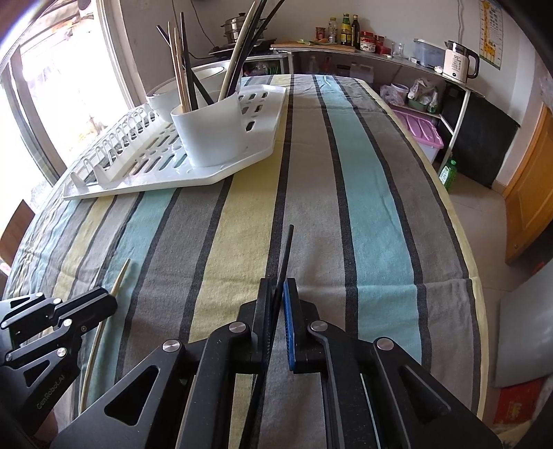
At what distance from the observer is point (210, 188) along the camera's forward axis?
0.194 meters

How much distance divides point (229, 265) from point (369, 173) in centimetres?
15.4

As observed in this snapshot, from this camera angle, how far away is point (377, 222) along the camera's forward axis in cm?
15.4

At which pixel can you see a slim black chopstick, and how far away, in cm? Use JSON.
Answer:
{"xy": [288, 249], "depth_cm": 14.5}

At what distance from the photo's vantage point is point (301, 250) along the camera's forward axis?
0.147 m

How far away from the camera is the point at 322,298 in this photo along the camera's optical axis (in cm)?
12.6

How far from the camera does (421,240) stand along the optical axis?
0.139m

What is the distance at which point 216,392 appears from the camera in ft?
0.151

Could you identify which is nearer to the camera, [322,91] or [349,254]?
[349,254]

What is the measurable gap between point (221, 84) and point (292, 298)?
270 mm

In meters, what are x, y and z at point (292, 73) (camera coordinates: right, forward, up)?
(0.098, 0.927, 0.868)

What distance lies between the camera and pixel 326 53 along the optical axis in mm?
973

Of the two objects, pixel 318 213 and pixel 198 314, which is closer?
pixel 198 314

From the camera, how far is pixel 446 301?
108 millimetres

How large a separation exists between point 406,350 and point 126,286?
0.209m

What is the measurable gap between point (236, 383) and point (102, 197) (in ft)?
0.910

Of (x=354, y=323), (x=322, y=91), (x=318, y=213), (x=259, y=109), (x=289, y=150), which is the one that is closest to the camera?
(x=354, y=323)

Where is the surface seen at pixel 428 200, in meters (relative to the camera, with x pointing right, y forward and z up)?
(0.145, 0.162, 0.030)
